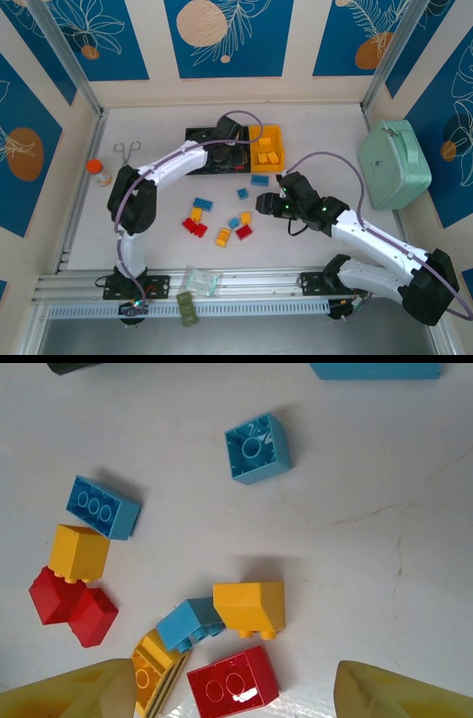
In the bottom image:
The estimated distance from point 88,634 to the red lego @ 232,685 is 14cm.
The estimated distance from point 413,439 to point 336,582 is 9cm.
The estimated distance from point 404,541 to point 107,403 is 27cm.
